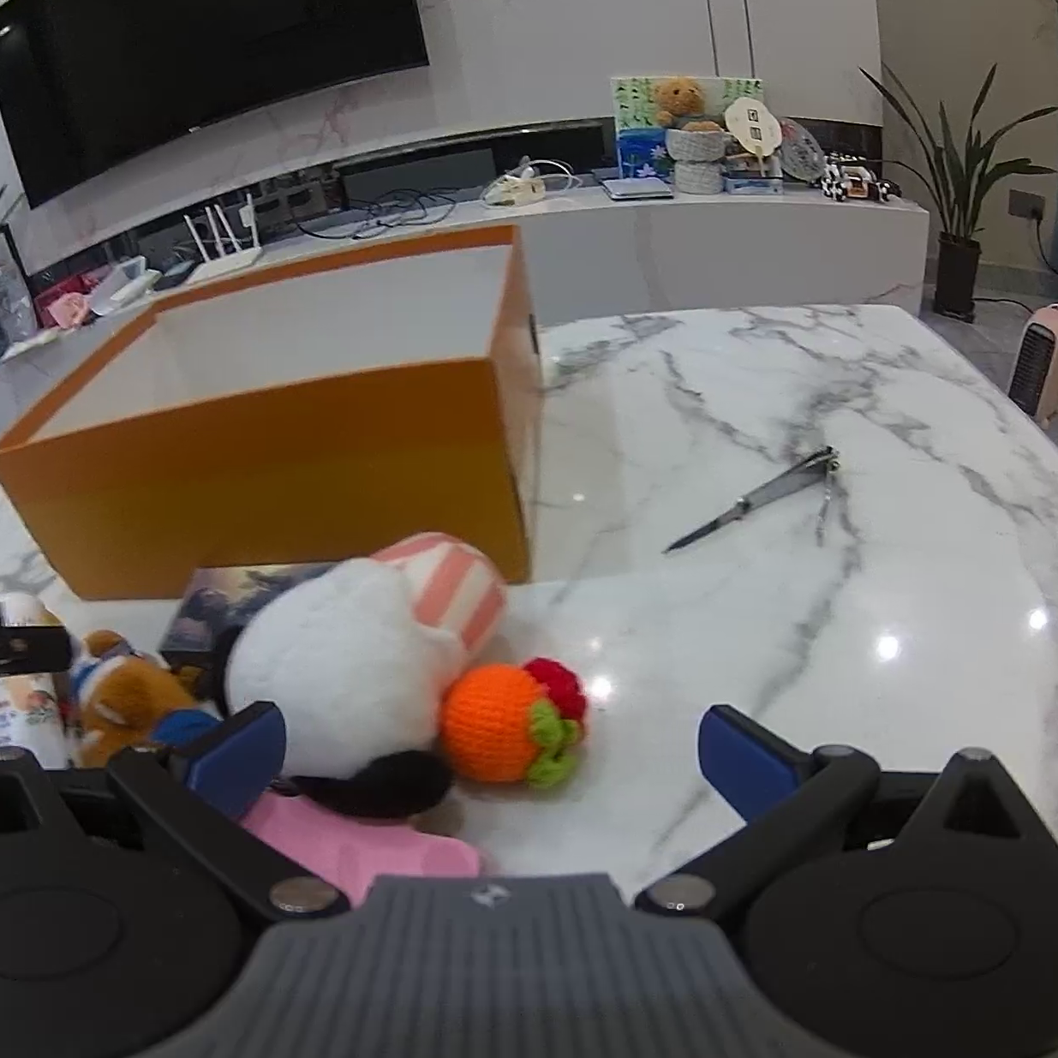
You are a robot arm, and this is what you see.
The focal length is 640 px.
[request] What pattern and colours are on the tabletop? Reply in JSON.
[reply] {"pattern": "marble veining", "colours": ["white", "grey"]}
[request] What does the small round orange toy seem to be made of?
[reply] It seems to be made of crocheted or knitted yarn.
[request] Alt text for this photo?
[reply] A gripper reaches over a living room table holding soft toys, an open box and a nail clipper.
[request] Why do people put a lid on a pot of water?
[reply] A lid traps heat and steam, so the water boils sooner.
[request] Quick check: how far is the small brown plush @ x=128, y=695 from the orange box @ x=283, y=485?
[reply] The distance is about 12 cm.
[request] Width of the orange crocheted fruit @ x=497, y=720 please.
[reply] I'd estimate 5 cm.
[request] Can you estimate how far the item @ x=13, y=708 is from the orange crocheted fruit @ x=497, y=720?
[reply] It comes to 20 cm.
